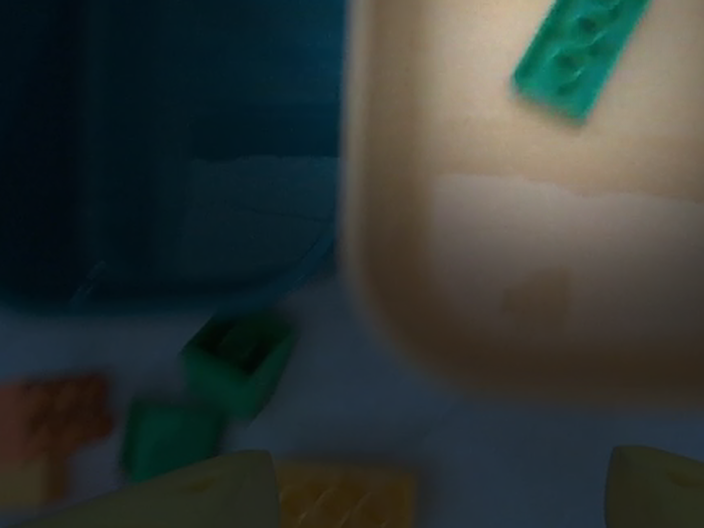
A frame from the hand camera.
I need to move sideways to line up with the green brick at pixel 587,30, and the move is 5.6 centimeters right.
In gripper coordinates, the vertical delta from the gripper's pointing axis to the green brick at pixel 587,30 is 3.8 centimeters up.
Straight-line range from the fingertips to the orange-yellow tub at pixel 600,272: 17.3 centimeters.
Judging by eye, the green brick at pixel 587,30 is 23.7 centimeters from the camera.
